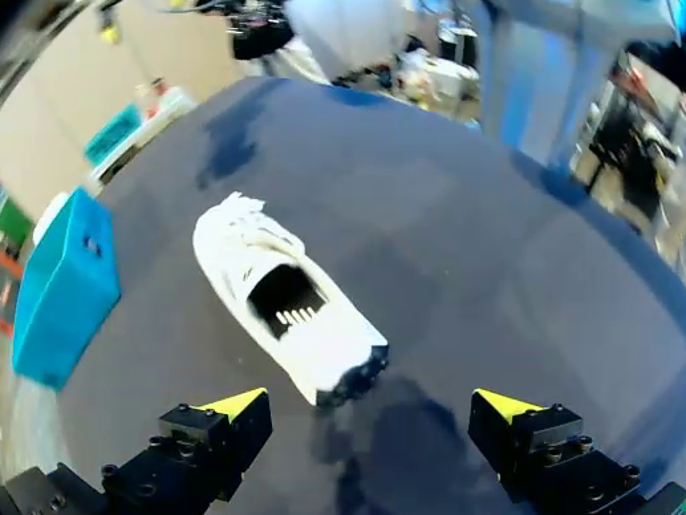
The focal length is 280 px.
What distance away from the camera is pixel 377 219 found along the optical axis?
0.341 m

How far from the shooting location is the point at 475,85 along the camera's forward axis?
1833mm

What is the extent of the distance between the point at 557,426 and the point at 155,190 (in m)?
0.728

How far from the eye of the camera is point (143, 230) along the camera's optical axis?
0.461 meters

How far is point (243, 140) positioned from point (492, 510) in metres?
0.709

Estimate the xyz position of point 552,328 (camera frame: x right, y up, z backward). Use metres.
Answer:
(0.214, -0.068, -0.223)

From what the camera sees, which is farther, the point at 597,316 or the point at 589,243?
the point at 589,243

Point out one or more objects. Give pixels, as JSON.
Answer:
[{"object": "sneaker", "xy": [288, 311]}]

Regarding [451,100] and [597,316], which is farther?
[451,100]

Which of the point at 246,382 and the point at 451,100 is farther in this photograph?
the point at 451,100

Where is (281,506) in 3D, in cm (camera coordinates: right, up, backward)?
(-6.6, -22.7, -18.1)

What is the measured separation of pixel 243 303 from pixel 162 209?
1.404ft

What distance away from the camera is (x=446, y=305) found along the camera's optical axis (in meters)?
0.263

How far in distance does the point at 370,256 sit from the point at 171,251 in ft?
1.062

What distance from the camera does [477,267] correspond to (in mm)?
280

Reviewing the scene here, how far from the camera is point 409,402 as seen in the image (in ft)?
0.721

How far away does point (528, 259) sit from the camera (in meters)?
0.271

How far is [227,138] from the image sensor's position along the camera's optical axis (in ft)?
1.869
